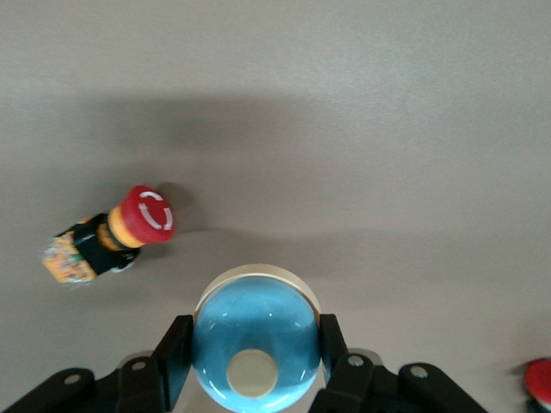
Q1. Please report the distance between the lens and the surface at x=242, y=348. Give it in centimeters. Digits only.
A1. 13.0

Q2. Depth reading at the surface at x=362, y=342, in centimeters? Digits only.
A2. 25.3

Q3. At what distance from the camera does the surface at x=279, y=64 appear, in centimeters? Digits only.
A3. 19.5

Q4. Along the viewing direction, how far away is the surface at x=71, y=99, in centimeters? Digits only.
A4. 20.2

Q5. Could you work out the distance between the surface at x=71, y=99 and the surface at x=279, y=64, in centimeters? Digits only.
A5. 12.9

